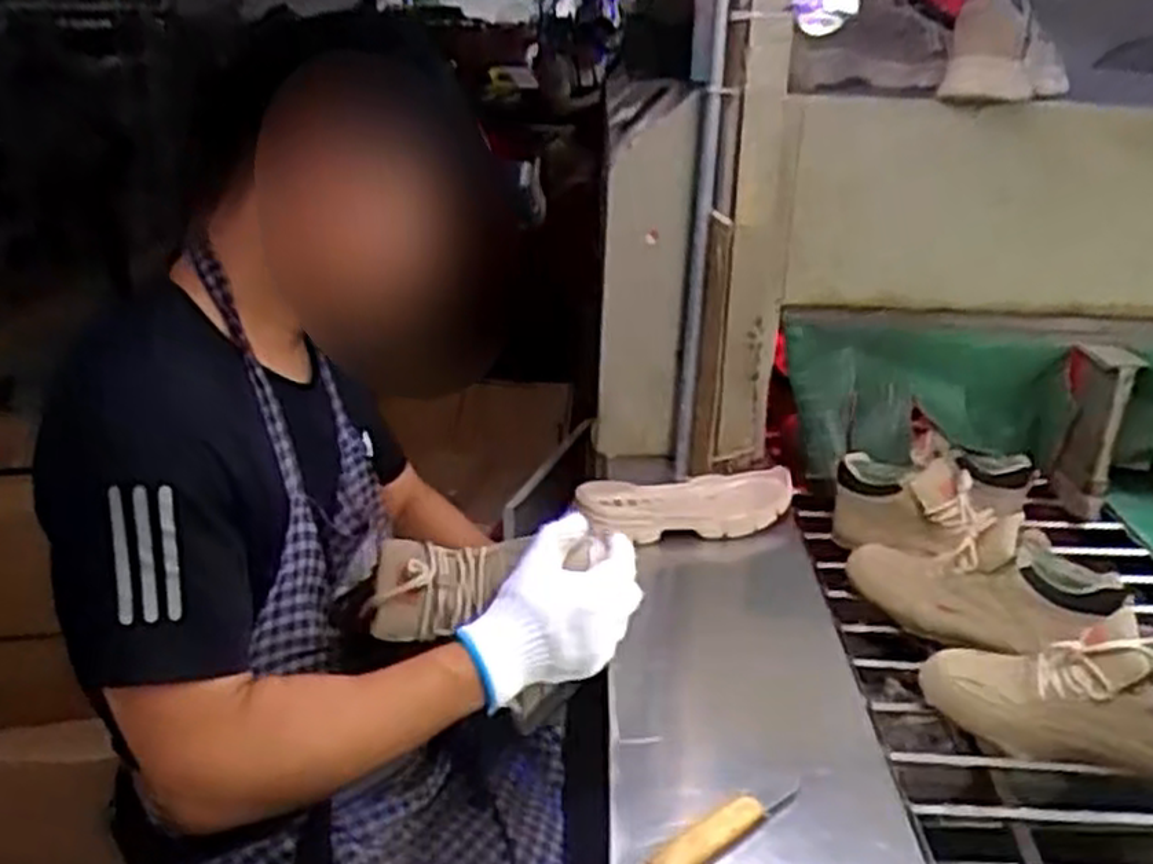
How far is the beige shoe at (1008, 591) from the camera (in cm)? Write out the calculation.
Opposite edges: (847, 560), (1128, 604)
Actual size parallel to the image plane ≈ 30.7 cm
Size in the image = √((1128 − 847)² + (604 − 560)²) = 284 px
Focal length ≈ 1020 px
Distance = focal length × actual size / size in the image = 1020 × 30.7 / 284 = 110.3 cm
